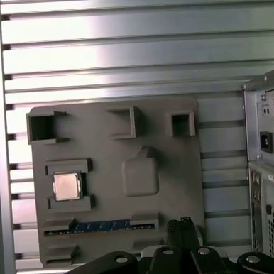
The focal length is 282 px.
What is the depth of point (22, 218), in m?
0.37
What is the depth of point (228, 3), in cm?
37.8
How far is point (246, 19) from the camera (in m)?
0.38
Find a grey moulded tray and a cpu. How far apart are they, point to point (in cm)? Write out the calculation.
Grey moulded tray: at (157, 132), depth ~ 37.0 cm
Cpu: at (66, 187), depth ~ 35.3 cm
Offset across the image ~ 13.4 cm
Depth offset = 37.0 - 35.3 = 1.7 cm
Total distance = sqrt(offset across the image**2 + depth offset**2) = sqrt(13.4**2 + 1.7**2) = 13.5 cm
